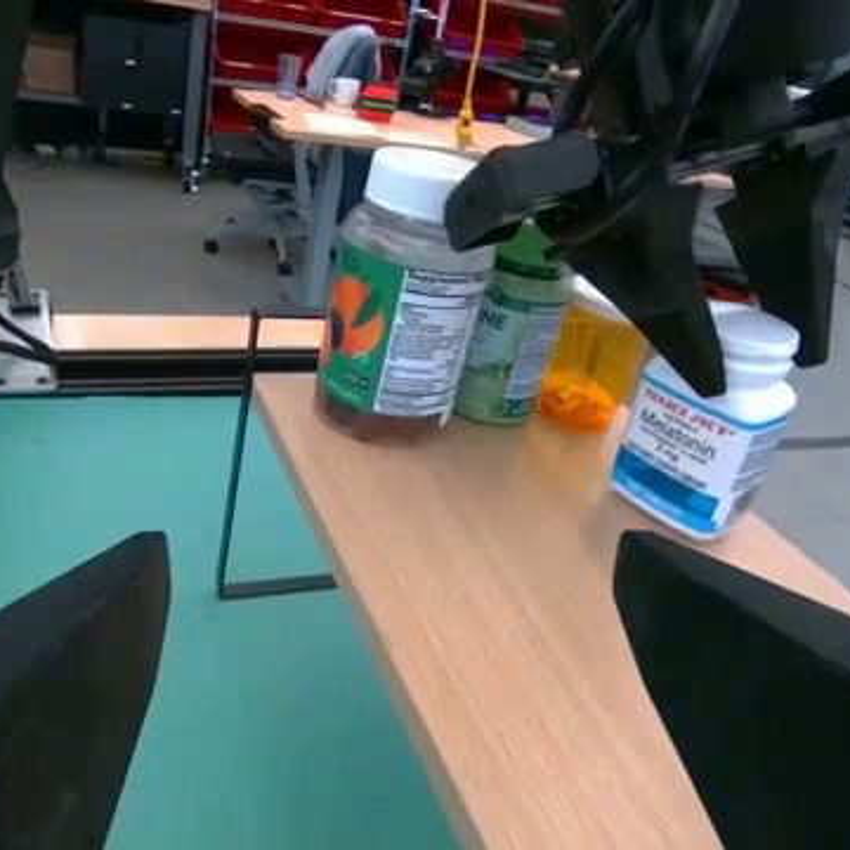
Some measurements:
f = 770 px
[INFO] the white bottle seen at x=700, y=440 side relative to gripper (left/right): right
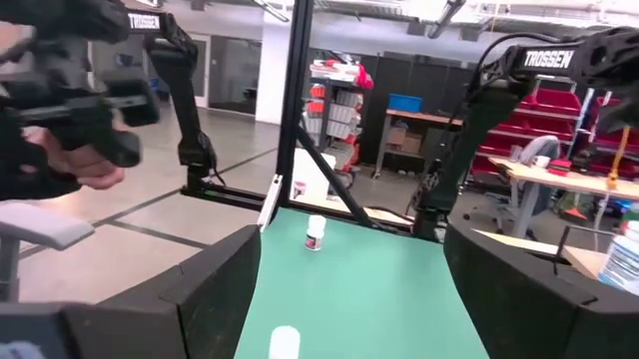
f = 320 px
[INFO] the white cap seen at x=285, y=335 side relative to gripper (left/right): left
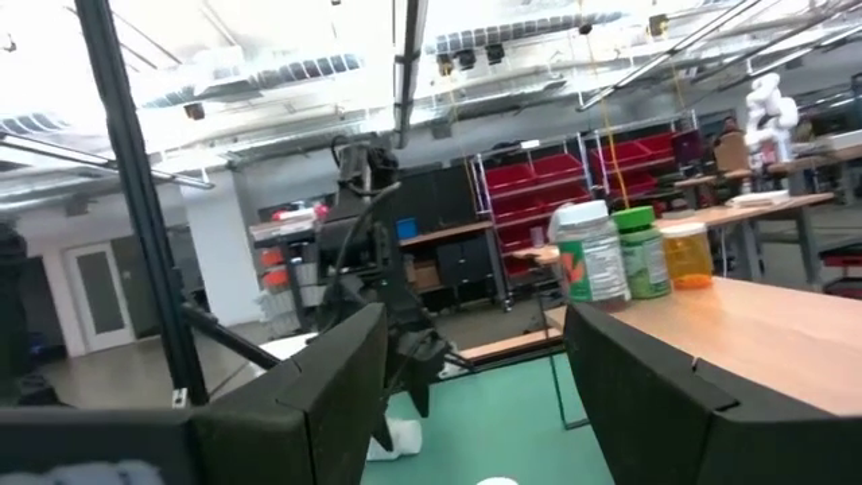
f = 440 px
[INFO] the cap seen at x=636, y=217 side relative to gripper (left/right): right
